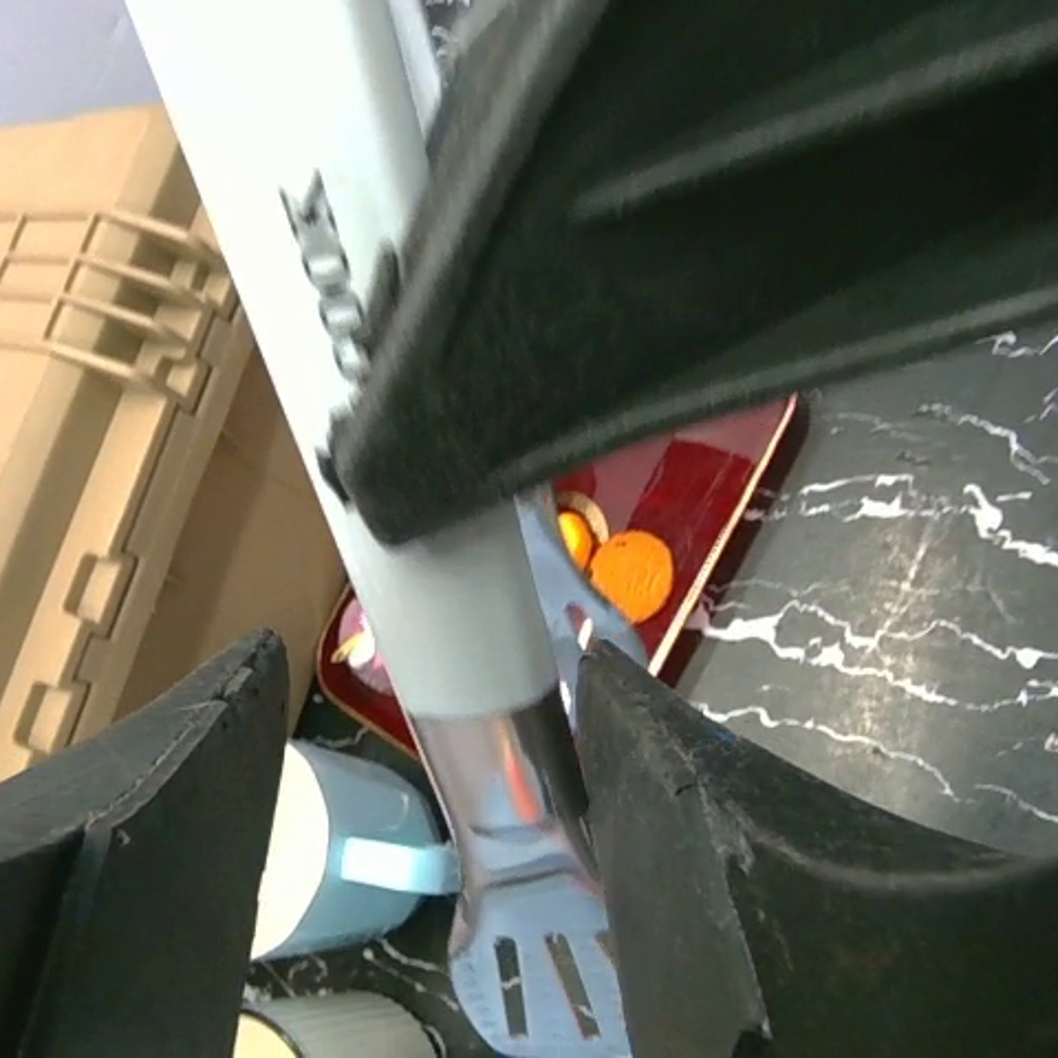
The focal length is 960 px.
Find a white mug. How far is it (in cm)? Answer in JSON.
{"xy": [360, 858], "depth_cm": 34.9}
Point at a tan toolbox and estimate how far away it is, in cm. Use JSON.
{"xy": [29, 527], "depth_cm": 33.9}
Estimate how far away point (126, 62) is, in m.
0.62
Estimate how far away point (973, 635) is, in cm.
36.3
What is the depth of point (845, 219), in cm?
8.7
